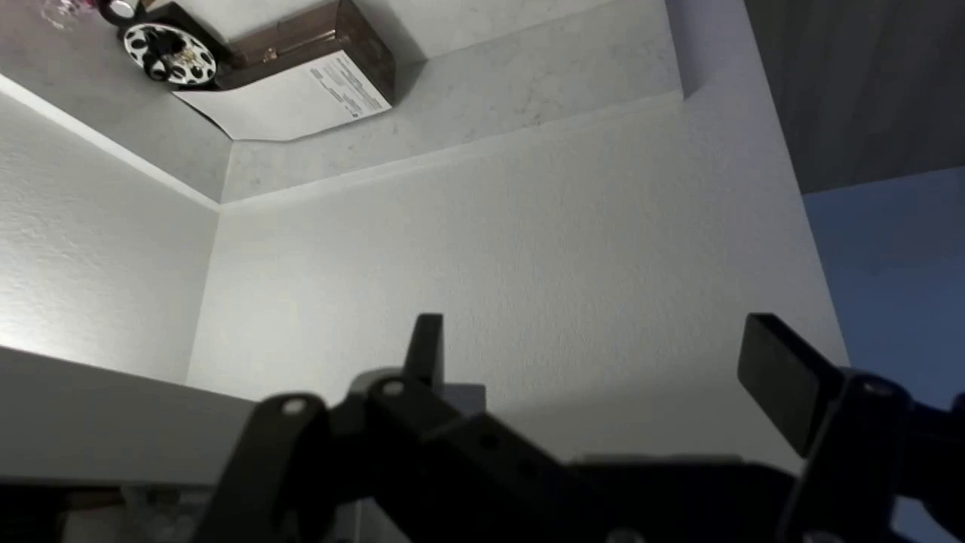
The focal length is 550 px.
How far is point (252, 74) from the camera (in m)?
0.676
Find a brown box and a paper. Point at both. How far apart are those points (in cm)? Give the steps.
Brown box: at (329, 29), depth ≈ 63.3 cm
Paper: at (320, 95), depth ≈ 69.7 cm
Gap in the image plane ≈ 6.3 cm
Depth gap = 69.7 - 63.3 = 6.4 cm
Straight-line distance = √(gap in the image plane² + depth gap²) = √(6.3² + 6.4²) = 9.0 cm
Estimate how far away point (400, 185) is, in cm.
70.7
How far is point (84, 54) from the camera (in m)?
0.636
